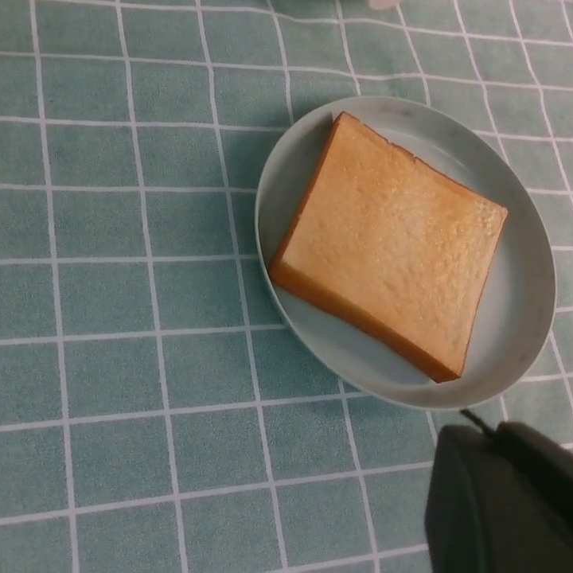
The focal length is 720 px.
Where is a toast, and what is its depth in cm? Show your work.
Position in the image: (381, 259)
Endpoints: (304, 194), (479, 300)
Span in pixels = √((479 − 304)² + (300 − 194)²) = 205 px
Real span ≈ 11.3 cm
Depth = focal length × real span / span in pixels = 720 × 11.3 / 205 = 39.7 cm
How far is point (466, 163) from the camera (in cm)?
45.9
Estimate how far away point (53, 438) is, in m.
0.322
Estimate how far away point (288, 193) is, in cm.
39.6
